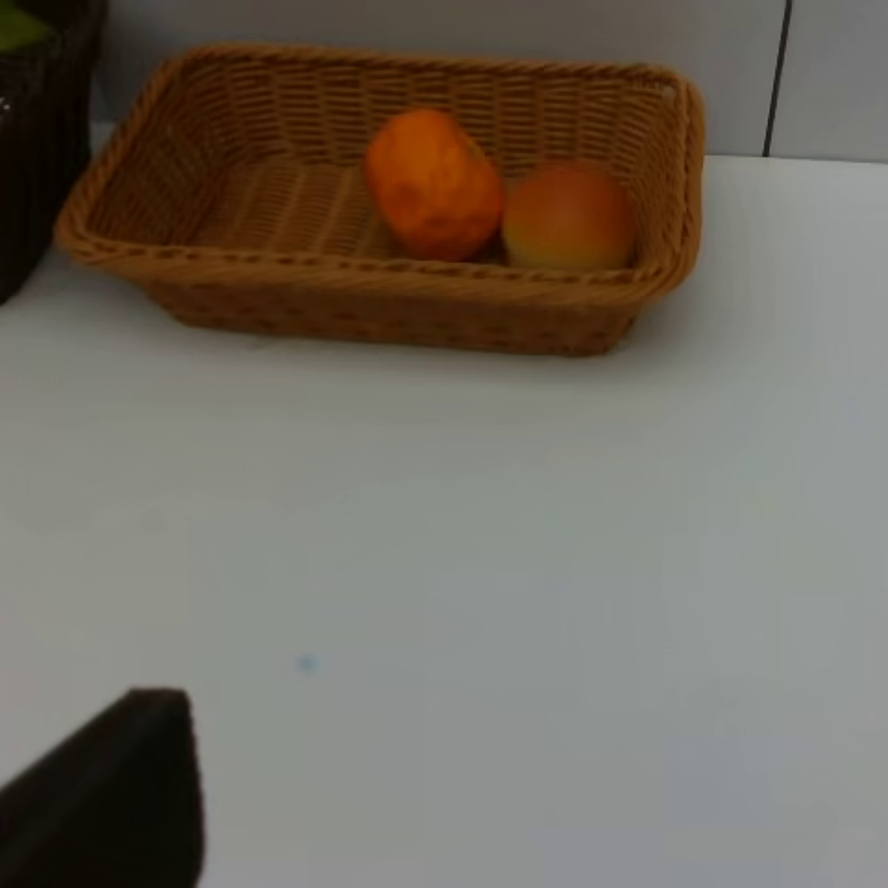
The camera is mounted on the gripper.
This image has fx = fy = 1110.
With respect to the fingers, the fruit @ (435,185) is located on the left.
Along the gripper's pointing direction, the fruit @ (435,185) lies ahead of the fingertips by forty-one centimetres.
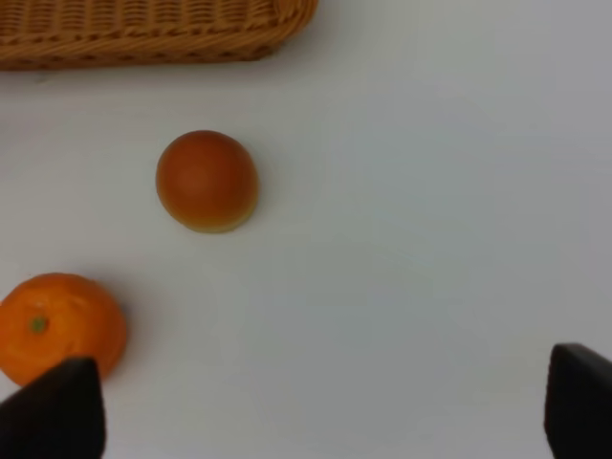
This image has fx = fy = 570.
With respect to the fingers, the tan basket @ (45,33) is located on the left.
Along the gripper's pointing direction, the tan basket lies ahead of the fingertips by twenty-nine centimetres.
